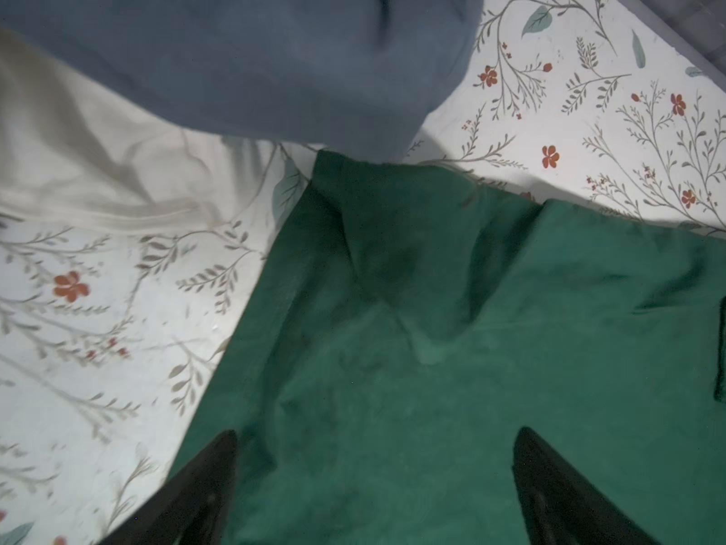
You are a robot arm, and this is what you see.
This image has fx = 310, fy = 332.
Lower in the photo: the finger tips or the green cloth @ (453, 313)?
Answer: The finger tips.
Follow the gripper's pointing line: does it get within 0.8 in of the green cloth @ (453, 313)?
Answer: No.
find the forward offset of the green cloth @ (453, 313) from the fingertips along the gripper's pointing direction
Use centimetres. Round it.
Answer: About 8 cm.
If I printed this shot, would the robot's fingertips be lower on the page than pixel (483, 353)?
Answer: Yes.
